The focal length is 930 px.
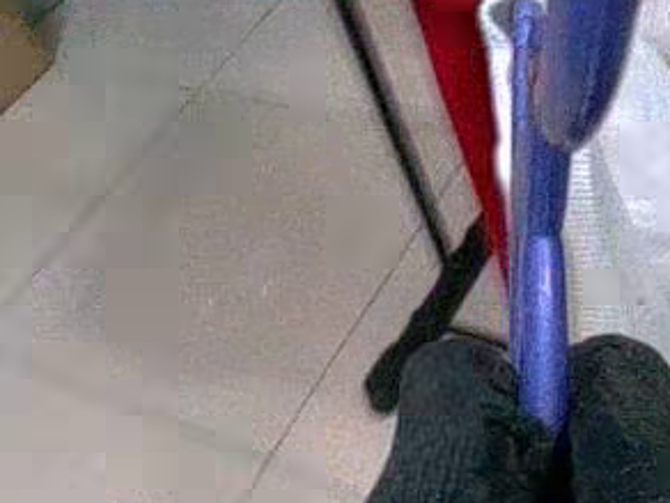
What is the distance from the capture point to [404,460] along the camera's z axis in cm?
7.4

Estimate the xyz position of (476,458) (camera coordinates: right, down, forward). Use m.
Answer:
(0.011, 0.016, 0.071)

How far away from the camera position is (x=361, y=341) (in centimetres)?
101.6

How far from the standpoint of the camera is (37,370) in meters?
1.176

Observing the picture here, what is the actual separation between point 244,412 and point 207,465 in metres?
0.067

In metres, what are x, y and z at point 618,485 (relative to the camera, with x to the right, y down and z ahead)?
(0.021, 0.018, 0.067)

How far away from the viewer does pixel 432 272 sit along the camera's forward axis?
104.3 centimetres

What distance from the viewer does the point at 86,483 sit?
3.432ft

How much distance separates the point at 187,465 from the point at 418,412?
3.170ft

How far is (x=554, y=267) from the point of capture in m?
0.093

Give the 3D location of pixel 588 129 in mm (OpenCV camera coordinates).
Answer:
(19, -9, 66)

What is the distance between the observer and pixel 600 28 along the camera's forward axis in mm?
61

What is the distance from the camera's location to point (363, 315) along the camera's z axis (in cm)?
103.8

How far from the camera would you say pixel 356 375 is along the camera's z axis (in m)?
0.993
